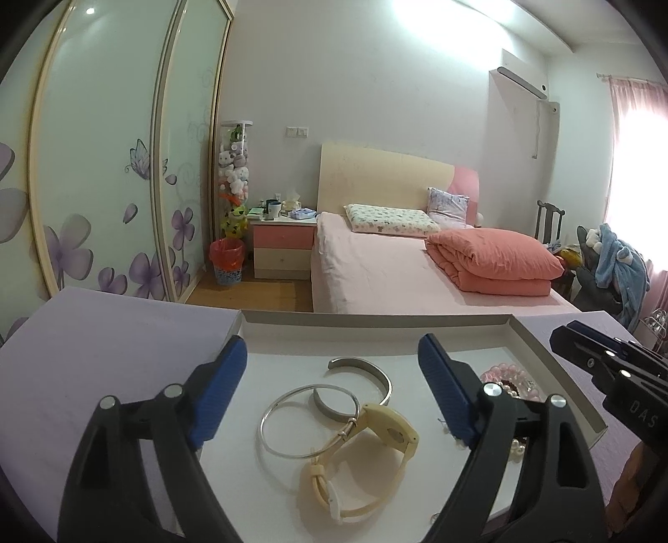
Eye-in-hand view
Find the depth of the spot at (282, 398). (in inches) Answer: The spot at (282, 398) sits about 7.3 in away.
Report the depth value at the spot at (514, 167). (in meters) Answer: It's about 2.060 m away.
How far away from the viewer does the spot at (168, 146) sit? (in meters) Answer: Roughly 1.081 m from the viewpoint.
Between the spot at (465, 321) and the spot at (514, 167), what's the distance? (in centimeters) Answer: Best guess: 279.0 cm.
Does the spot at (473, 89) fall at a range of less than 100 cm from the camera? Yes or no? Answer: no
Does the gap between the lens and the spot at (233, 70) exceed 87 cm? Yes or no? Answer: yes
